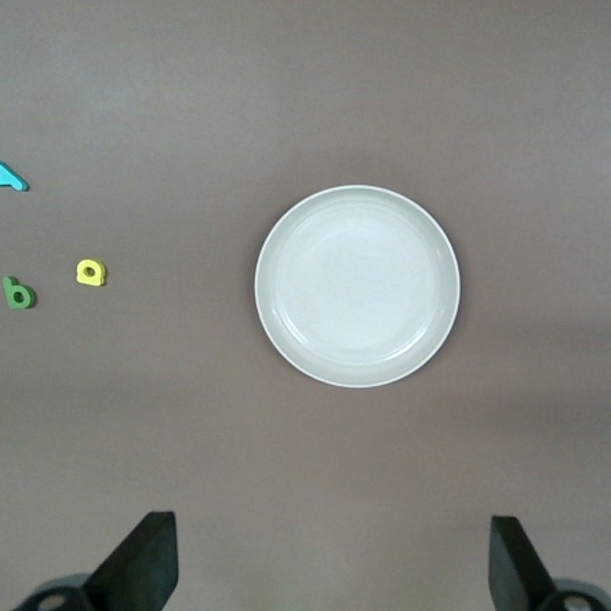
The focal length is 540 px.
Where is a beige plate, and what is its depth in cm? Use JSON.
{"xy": [357, 286], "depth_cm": 53.5}
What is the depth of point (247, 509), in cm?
60.4
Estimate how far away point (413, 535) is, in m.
0.61
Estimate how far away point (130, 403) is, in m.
0.57
